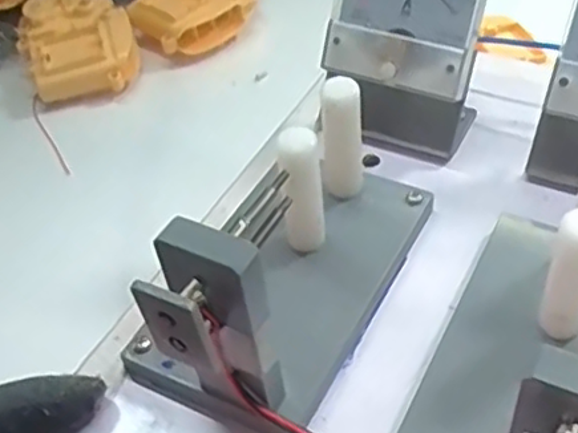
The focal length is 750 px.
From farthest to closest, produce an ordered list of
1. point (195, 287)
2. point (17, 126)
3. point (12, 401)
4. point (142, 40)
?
point (142, 40) → point (17, 126) → point (12, 401) → point (195, 287)

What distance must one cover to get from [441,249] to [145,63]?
0.288m

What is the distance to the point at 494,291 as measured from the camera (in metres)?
0.267

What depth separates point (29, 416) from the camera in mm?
245

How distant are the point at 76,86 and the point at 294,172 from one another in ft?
0.888

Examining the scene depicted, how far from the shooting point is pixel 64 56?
0.496 m

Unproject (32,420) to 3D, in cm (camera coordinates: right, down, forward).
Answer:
(-8.2, 6.5, 24.4)

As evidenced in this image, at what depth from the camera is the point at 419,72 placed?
0.321 m

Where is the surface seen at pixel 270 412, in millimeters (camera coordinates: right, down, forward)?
(-6, 60, 232)

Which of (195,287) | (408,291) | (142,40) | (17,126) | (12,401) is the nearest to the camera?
(195,287)

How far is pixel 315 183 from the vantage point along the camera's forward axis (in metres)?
0.269

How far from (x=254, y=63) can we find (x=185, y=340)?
333 mm

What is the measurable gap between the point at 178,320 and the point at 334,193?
12.6 cm

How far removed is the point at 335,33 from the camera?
328 millimetres

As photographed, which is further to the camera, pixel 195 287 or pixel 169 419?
pixel 169 419

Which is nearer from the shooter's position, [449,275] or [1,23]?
[449,275]

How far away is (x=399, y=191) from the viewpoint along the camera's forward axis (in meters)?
0.306

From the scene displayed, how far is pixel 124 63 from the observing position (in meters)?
0.492

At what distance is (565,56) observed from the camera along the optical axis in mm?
295

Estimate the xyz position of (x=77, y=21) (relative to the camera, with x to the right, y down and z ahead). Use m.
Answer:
(-0.140, -0.129, 0.506)

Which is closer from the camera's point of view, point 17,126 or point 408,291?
point 408,291

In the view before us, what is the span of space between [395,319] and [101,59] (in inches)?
11.90

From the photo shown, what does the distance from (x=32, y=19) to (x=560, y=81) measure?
1.185ft
